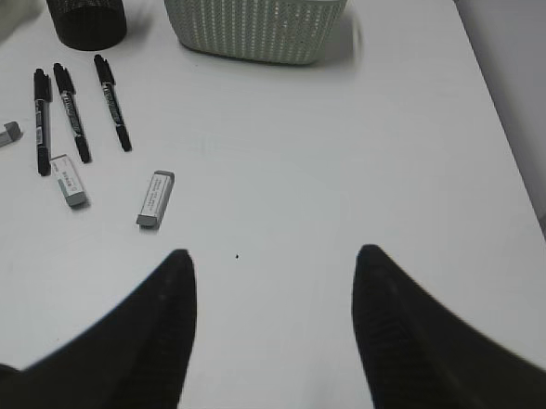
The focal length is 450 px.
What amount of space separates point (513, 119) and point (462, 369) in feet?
1.632

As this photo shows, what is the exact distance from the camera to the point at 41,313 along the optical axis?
0.328 metres

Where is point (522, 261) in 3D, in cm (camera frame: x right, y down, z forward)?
(21.1, 4.8, 38.6)

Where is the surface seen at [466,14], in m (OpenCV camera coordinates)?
(0.266, -0.262, 0.617)

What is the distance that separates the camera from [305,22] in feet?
1.499

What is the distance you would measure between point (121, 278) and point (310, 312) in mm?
144

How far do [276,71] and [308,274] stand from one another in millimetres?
249

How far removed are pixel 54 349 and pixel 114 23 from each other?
34.1cm

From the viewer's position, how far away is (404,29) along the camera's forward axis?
0.575 metres

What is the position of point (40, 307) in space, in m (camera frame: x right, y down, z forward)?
(-0.164, 0.072, 0.330)

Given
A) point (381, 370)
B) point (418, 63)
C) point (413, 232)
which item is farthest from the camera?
point (418, 63)

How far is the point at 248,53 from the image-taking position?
0.496 metres

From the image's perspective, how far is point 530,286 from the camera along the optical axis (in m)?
0.373

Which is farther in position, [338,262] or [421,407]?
[338,262]

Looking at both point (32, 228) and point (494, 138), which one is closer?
point (32, 228)

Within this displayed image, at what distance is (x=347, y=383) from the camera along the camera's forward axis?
31.6 cm

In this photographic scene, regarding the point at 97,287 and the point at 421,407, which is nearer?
the point at 421,407

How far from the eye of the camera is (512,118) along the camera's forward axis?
19.45 inches

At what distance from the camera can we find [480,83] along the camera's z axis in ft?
1.714

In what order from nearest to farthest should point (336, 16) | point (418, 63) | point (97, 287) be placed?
point (97, 287), point (336, 16), point (418, 63)

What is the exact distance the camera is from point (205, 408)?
30.0cm

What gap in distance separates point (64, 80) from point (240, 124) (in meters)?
0.180

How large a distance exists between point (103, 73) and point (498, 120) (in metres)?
0.418
